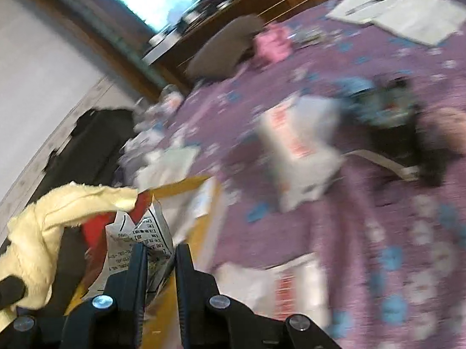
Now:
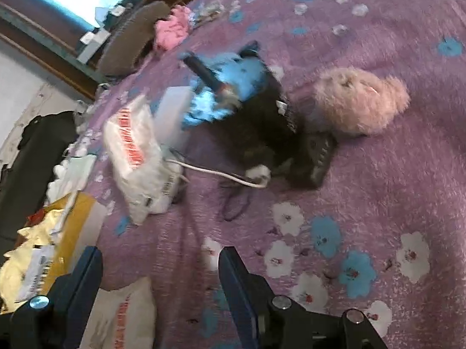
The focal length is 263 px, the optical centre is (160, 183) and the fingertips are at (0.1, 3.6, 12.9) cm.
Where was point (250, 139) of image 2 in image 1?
[404, 146]
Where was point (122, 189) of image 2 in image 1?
[282, 176]
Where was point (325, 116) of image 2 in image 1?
[442, 139]
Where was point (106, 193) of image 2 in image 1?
[225, 183]
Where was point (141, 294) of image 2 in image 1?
[310, 270]
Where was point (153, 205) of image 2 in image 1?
[311, 192]
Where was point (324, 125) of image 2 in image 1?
[441, 145]
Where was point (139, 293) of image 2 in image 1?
[306, 269]
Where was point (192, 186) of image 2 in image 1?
[346, 179]
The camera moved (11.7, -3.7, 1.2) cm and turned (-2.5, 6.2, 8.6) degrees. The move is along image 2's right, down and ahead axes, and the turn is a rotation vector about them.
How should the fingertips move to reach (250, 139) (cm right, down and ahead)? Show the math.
Match in image 1: (404, 146)
Lens distortion: too large to triangulate
Estimated depth ≈ 14.1 cm
Right of the camera ≈ 5.1 cm
Down from the camera ≈ -2.5 cm
From the fingertips = (right, down, depth) − fingertips = (5.1, -2.5, 14.1) − (0.1, 3.6, 12.9) = (5.0, -6.1, 1.2) cm
Would closing now pinch that exact spot? no
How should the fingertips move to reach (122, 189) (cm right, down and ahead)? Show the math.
Match in image 1: (282, 176)
Lens distortion: too large to triangulate
Estimated depth ≈ 21.1 cm
Right of the camera = (x − centre x) × depth ÷ focal length = (122 − 160) × 21.1 ÷ 263 = -3.0 cm
Down from the camera = (y − centre y) × depth ÷ focal length = (189 − 183) × 21.1 ÷ 263 = 0.5 cm
From the fingertips = (right, down, depth) − fingertips = (-3.0, 0.5, 21.1) − (0.1, 3.6, 12.9) = (-3.1, -3.1, 8.2) cm
Would closing now pinch that exact spot? no
